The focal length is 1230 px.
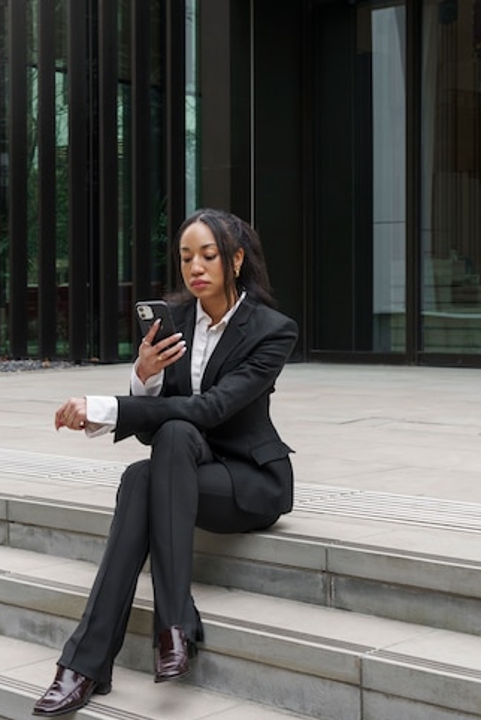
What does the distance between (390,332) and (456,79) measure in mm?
2829

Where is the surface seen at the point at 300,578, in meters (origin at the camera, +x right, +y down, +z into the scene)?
(0.22, 0.78, 4.40)

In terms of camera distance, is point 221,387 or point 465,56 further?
point 465,56

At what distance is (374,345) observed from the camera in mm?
13854

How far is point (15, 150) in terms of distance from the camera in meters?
16.5

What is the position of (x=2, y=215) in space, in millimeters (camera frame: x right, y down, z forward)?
(-3308, -2001, 16960)

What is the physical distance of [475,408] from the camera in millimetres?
9128

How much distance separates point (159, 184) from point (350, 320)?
10.1 ft

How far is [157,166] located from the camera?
15.2m

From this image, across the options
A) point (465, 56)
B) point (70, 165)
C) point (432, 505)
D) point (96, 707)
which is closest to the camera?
point (96, 707)

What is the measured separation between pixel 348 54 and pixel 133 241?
11.4 feet

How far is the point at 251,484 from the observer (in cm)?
443

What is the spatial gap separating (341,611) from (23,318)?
12.8m

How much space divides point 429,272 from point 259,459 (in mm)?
9171

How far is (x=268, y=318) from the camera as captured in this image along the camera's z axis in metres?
4.63

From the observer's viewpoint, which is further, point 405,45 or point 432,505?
point 405,45

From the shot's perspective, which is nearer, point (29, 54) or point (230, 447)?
point (230, 447)

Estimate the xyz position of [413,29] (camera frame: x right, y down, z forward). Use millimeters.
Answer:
(1869, -3583, 13219)

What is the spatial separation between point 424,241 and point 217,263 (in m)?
9.06

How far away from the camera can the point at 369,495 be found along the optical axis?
5.37 m

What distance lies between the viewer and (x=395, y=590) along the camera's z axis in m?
4.12

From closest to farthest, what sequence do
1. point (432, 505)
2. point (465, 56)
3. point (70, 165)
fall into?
point (432, 505) < point (465, 56) < point (70, 165)

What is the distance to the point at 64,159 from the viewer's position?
15937 mm
